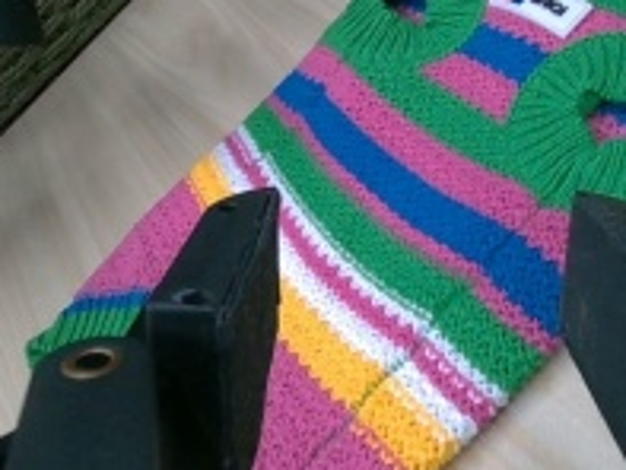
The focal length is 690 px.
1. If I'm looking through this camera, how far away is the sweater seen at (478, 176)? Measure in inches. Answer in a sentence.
The distance from the camera to the sweater seen at (478, 176) is 8.0in.
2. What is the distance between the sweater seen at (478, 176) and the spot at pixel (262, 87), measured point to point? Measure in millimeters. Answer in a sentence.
Taking depth into account, the sweater seen at (478, 176) and the spot at pixel (262, 87) are 129mm apart.
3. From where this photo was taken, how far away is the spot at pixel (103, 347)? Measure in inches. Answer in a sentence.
The camera sees the spot at pixel (103, 347) at a depth of 2.9in.
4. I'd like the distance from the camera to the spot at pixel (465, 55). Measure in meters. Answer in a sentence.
From where the picture was taken, the spot at pixel (465, 55) is about 0.233m away.
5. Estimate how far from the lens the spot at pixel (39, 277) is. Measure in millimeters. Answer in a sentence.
From where the picture was taken, the spot at pixel (39, 277) is about 329mm away.
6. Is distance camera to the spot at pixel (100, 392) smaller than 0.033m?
nope
